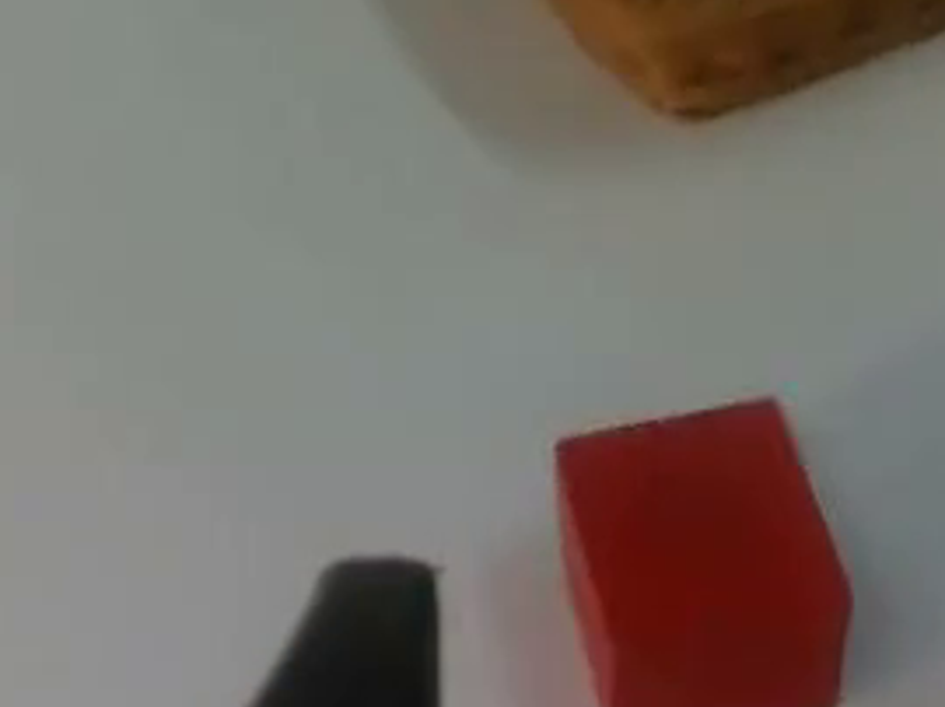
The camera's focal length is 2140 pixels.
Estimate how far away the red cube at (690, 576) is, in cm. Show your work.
Physical size ≈ 5.3 cm
Opposite edges: (576, 599), (833, 549)
Size in the image = sqrt((833 - 576)^2 + (599 - 549)^2) = 262 px
Distance from the camera = focal length * physical size / size in the image = 2140 * 5.3 / 262 = 43.3 cm
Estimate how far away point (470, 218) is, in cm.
55.6
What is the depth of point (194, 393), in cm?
52.2
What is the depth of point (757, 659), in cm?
43.0
